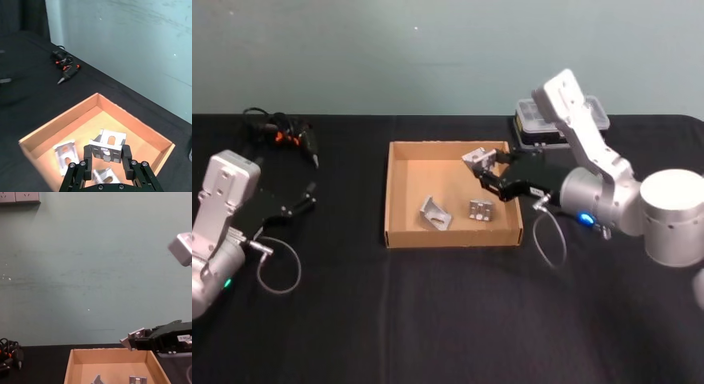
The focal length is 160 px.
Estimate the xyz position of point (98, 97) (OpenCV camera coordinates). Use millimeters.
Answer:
(6, 3, 390)

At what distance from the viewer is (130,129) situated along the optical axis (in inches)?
14.14

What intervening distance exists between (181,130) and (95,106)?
8.51 inches

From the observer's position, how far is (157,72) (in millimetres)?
689

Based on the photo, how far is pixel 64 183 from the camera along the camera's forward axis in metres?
0.116

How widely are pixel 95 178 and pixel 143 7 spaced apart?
0.631m

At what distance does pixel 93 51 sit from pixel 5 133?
28.11 inches

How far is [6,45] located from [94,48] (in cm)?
45.8

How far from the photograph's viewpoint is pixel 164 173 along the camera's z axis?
29.4 centimetres

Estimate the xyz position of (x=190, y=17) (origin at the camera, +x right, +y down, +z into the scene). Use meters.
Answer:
(0.315, -0.264, 0.522)

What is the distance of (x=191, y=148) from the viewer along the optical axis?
0.332m

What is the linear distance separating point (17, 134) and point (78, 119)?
0.132 meters

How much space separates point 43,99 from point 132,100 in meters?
0.239

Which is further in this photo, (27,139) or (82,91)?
(82,91)

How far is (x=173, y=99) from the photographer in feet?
2.272

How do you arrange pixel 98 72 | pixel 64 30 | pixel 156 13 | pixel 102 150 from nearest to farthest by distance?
pixel 102 150, pixel 98 72, pixel 156 13, pixel 64 30

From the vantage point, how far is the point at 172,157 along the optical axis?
1.054 ft

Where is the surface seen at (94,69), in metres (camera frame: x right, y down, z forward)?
(-0.006, -0.091, 0.541)

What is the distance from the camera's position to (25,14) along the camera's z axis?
783 mm

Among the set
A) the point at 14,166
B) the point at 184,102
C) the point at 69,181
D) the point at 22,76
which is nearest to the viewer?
the point at 69,181

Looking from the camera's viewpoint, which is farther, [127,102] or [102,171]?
[127,102]

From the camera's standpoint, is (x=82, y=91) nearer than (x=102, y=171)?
No

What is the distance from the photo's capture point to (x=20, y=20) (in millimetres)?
752
